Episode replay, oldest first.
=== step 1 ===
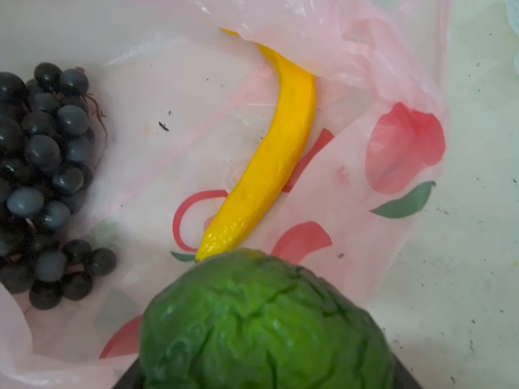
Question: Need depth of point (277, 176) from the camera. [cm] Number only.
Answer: 22

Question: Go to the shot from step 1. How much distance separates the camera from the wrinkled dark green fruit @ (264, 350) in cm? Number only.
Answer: 6

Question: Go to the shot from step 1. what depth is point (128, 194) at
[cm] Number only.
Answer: 24

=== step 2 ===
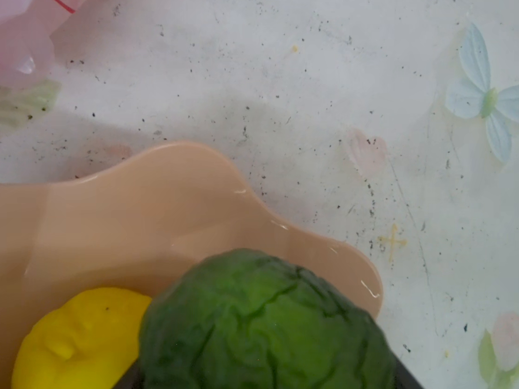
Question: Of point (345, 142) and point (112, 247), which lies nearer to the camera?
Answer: point (112, 247)

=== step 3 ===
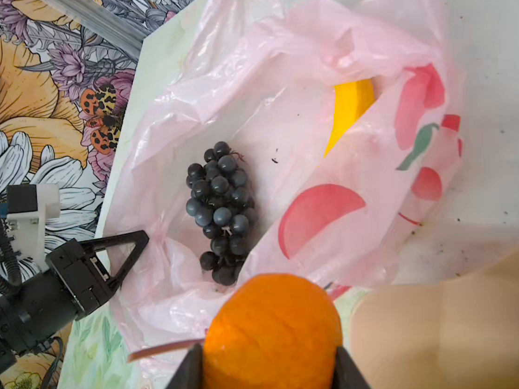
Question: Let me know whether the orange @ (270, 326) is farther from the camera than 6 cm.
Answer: yes

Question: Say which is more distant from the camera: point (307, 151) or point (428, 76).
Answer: point (307, 151)

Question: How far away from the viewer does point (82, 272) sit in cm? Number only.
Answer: 31

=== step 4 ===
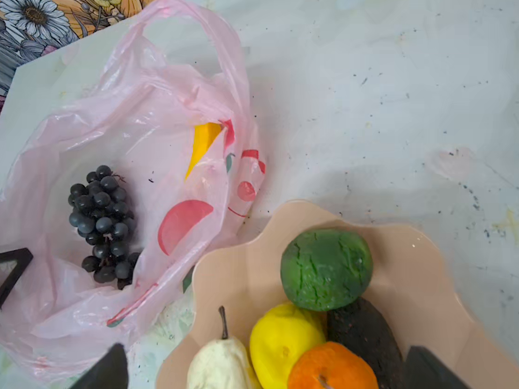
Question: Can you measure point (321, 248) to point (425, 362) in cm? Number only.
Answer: 14

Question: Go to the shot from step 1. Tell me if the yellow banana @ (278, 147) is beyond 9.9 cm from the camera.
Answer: yes

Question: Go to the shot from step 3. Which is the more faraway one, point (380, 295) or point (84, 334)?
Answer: point (84, 334)

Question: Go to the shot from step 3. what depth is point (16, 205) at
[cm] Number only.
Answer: 32

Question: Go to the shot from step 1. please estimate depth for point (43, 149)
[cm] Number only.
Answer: 19

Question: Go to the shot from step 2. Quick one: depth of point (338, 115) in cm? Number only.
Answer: 23

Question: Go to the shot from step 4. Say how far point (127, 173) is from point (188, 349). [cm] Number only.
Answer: 27

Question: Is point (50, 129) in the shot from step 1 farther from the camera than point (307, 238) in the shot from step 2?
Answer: yes

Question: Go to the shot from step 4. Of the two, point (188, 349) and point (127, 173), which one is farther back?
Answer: point (127, 173)

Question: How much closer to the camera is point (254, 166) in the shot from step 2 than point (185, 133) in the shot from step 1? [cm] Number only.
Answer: 5

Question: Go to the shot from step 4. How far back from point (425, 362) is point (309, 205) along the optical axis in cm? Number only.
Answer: 17

